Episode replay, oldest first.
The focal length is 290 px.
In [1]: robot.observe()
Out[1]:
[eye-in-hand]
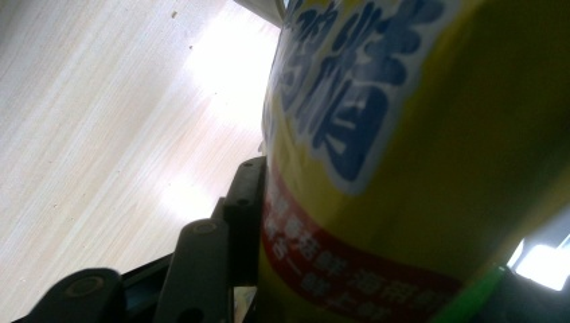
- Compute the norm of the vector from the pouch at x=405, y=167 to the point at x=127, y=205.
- 27.3cm.
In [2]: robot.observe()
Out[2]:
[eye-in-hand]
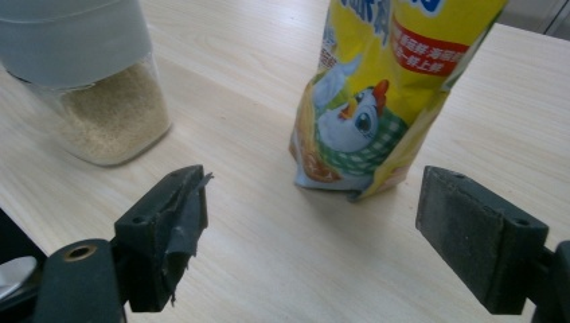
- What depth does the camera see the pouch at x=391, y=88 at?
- 10.8cm.
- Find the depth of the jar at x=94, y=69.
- 15.4cm.
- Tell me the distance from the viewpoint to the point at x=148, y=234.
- 6.2cm.
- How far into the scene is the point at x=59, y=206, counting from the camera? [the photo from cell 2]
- 19.0cm.
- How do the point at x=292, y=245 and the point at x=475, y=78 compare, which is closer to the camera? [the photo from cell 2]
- The point at x=292, y=245.
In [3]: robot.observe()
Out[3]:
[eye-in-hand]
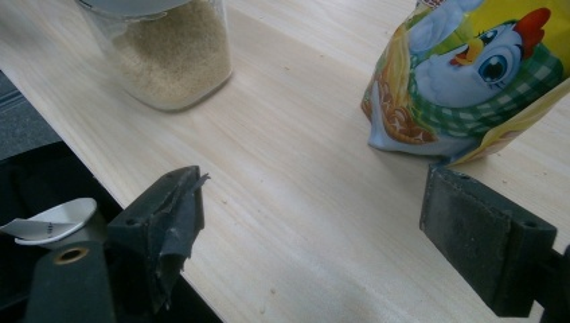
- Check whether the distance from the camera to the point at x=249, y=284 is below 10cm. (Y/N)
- N.
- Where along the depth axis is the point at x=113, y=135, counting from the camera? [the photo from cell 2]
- 19.8cm.
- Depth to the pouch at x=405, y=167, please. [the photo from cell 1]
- 5.0cm.
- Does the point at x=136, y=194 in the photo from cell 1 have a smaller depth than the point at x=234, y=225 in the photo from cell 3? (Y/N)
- N.
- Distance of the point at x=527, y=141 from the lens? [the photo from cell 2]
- 25.1cm.
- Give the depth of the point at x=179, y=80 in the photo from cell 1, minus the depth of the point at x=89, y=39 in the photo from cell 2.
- 9.2cm.
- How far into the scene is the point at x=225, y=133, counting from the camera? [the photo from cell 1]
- 31.9cm.
